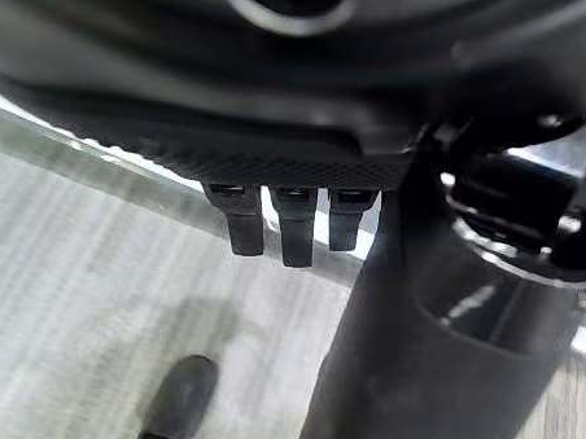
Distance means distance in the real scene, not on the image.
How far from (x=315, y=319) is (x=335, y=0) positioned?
59.7 centimetres

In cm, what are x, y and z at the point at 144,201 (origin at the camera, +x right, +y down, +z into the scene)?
(-21.6, -2.4, 62.0)

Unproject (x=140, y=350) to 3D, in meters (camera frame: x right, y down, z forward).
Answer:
(-0.203, 0.177, 0.543)

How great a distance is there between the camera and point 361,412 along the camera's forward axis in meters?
0.066

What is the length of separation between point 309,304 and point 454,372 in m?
0.576

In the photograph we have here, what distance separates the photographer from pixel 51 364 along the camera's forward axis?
51.5 centimetres

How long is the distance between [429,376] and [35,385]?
58.4 centimetres

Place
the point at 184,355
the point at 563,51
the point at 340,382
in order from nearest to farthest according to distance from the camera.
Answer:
1. the point at 563,51
2. the point at 340,382
3. the point at 184,355

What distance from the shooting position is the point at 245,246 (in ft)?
0.556

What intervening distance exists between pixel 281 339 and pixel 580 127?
573mm

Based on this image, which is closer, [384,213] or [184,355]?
[384,213]

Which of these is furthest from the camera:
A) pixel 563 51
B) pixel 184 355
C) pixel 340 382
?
pixel 184 355

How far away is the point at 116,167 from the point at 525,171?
642mm

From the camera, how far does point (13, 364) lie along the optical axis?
50.6 centimetres

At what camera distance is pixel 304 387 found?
22.51 inches

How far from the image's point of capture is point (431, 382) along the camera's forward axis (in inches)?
2.26

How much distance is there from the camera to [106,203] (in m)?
0.608

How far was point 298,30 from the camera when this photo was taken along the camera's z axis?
0.050 m

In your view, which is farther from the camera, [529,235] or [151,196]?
[151,196]

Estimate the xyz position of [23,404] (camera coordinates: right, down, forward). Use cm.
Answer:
(-31.9, 22.3, 49.3)

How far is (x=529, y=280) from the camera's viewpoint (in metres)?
0.051

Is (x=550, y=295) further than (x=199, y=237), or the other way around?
(x=199, y=237)

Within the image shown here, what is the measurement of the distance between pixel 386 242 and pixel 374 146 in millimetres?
16
